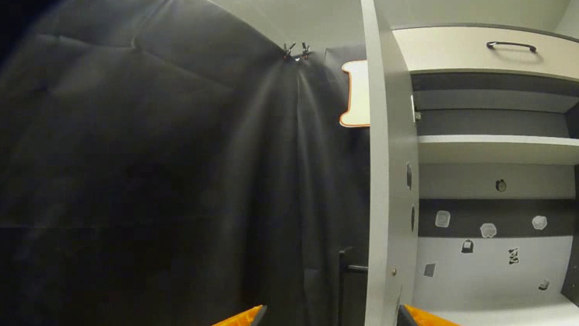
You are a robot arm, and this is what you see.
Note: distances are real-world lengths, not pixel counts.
The segment joining the point at (173,254) and the point at (257,226) has a length of 25.9 cm.
The point at (236,138) is more remote from the camera than the point at (187,186) by 13.6 cm.
For the point at (410,180) versus the point at (173,254), the deeper object is the point at (173,254).
Of the point at (320,122) and the point at (473,220), the one nearer the lens is the point at (473,220).
The distance from the camera to the point at (257,226) is 62.8 cm.
